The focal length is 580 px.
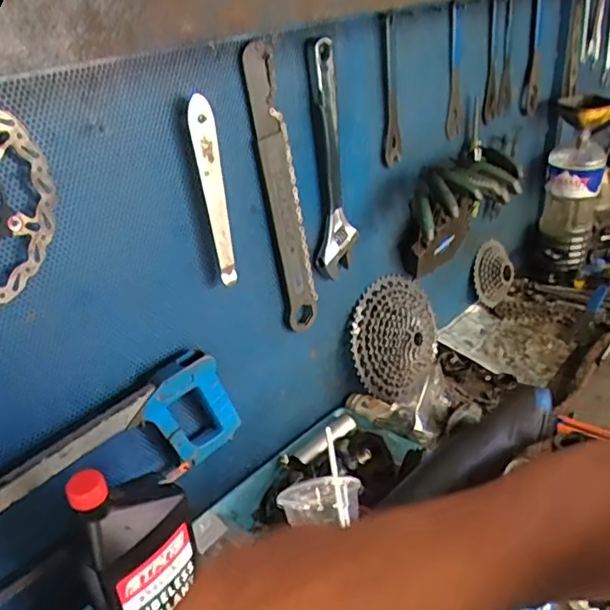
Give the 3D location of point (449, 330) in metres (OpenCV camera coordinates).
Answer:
(0.260, 0.047, 1.046)

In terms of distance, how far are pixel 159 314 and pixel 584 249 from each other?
0.975m

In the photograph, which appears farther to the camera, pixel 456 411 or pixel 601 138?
pixel 601 138

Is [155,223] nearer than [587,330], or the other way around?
[155,223]

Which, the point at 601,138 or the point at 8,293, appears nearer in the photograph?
the point at 8,293

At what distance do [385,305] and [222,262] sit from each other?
330 millimetres

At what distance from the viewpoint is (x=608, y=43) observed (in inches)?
47.72

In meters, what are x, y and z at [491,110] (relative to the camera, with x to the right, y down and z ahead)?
(0.303, -0.317, 0.948)

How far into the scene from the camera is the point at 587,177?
1.074 m

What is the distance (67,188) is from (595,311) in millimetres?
931

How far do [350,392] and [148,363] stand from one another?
377 mm

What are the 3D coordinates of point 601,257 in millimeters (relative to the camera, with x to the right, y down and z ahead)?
(631, -100, 1237)

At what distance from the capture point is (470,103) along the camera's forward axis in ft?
2.990

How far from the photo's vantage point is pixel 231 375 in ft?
2.398

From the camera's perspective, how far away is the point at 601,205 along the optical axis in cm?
125.4

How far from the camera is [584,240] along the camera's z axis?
1.220 metres

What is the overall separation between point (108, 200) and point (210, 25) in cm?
27.7

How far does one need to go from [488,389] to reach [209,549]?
19.40 inches

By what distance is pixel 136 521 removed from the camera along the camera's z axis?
0.513 meters

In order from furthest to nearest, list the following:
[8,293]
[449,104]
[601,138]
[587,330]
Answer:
[601,138]
[587,330]
[449,104]
[8,293]

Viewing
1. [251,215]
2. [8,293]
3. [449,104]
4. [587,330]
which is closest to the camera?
[8,293]

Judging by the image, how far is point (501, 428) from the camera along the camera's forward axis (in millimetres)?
353

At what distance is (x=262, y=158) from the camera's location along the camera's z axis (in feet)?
2.095
